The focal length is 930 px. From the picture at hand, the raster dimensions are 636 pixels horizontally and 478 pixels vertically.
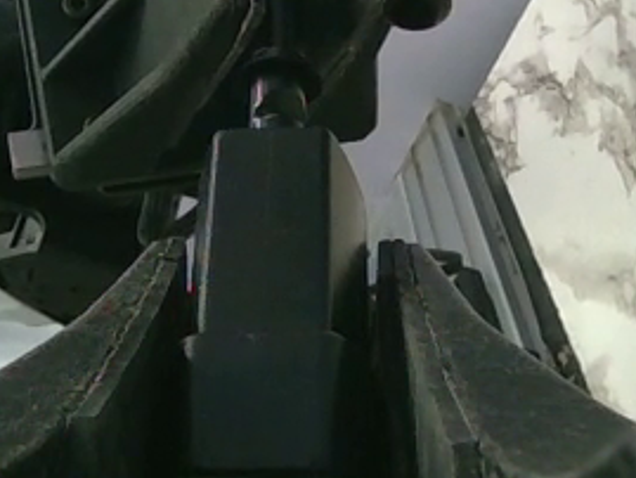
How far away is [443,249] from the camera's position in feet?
2.065

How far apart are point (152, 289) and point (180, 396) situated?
0.016 metres

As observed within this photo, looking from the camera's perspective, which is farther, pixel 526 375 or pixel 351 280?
pixel 351 280

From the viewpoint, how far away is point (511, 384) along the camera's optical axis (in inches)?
3.50

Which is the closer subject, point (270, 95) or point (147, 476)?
point (147, 476)

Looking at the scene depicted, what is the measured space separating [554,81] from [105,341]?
1.588ft

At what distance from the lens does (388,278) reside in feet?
0.418

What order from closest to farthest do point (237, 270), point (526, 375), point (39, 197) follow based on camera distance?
point (526, 375)
point (237, 270)
point (39, 197)

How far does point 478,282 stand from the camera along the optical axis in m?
0.548

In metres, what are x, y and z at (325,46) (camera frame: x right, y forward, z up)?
(0.001, 0.155, 0.033)

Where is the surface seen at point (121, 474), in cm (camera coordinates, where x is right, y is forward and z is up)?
(-2.0, 9.7, -2.4)

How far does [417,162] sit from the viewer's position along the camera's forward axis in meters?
0.726

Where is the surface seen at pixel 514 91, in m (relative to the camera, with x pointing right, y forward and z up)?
(0.128, 0.595, 0.096)

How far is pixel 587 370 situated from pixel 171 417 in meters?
0.345

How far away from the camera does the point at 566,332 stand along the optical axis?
45.5cm

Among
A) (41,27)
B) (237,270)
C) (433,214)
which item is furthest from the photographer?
(433,214)

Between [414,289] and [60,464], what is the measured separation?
0.055 m

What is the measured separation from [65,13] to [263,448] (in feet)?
0.429

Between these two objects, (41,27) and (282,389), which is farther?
(41,27)

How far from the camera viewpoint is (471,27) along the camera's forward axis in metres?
0.682

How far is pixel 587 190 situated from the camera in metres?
0.472

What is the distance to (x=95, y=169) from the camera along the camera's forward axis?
188 mm
